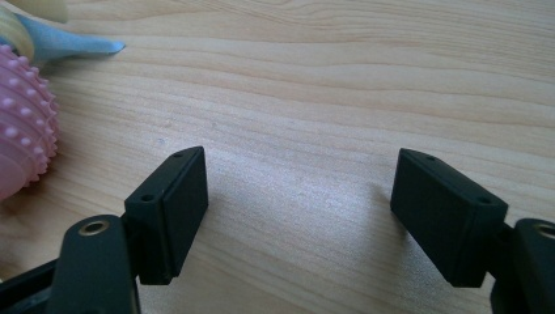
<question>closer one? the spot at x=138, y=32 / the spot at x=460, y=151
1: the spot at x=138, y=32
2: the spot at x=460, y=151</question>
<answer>2</answer>
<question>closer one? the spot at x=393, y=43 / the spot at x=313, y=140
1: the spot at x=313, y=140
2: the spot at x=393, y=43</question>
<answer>1</answer>
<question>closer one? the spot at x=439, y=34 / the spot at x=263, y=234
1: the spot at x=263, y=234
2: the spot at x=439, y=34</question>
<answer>1</answer>
